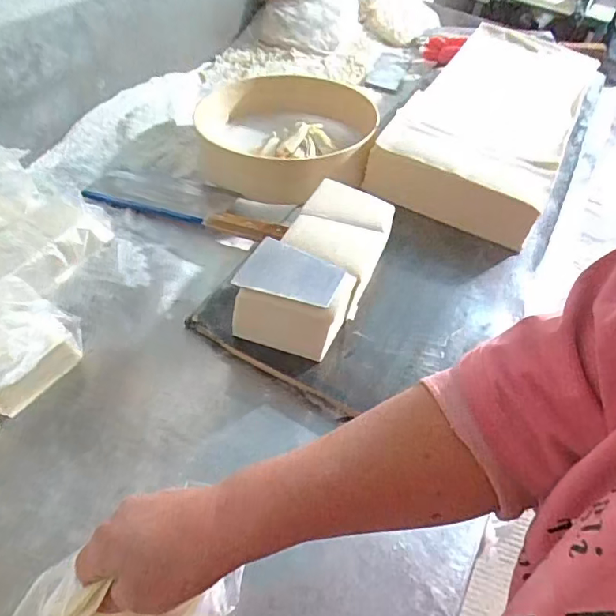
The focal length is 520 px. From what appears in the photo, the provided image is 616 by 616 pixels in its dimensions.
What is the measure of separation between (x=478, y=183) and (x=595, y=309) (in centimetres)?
52.0

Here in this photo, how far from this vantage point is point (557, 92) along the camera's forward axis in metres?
1.155

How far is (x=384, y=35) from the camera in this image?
1397 millimetres

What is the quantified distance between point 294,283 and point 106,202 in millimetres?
380

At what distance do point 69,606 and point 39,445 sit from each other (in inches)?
9.77

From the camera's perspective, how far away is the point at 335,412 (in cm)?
58.3

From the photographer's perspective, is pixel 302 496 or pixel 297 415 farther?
pixel 297 415

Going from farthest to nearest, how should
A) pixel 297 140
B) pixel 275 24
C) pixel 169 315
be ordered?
pixel 275 24, pixel 297 140, pixel 169 315

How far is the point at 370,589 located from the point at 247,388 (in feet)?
0.798

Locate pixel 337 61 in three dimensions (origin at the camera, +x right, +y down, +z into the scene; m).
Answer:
(0.070, -0.585, 1.228)

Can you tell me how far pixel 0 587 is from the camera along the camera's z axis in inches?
17.03

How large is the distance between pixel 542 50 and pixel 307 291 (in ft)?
2.801

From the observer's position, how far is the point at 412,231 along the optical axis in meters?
0.808

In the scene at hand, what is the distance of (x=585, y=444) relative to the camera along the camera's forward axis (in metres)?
0.260

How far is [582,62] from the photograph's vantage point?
1.152m

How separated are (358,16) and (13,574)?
1434 millimetres

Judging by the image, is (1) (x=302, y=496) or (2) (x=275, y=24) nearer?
(1) (x=302, y=496)

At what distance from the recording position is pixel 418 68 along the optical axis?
1.293m

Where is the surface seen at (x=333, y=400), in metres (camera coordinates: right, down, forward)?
(0.029, 0.104, 0.583)

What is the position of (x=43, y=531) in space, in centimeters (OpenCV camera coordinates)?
(-24.0, 20.2, 46.7)

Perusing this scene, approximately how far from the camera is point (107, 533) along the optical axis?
0.304 meters

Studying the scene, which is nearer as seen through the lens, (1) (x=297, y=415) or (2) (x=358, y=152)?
(1) (x=297, y=415)

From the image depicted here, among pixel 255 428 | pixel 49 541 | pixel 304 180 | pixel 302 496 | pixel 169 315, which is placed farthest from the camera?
pixel 304 180
